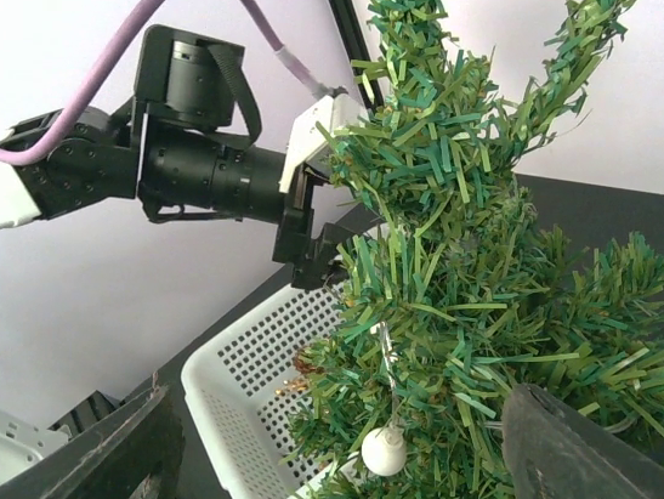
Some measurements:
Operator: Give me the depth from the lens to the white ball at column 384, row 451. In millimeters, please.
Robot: 152 mm.
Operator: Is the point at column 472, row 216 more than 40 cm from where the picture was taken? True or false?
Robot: False.
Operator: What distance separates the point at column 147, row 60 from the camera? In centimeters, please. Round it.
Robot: 32 cm.
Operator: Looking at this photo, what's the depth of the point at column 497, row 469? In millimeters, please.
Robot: 137 mm.
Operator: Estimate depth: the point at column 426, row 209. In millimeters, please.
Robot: 145 mm.
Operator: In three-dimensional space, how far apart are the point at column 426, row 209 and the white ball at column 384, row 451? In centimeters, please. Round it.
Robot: 8 cm.
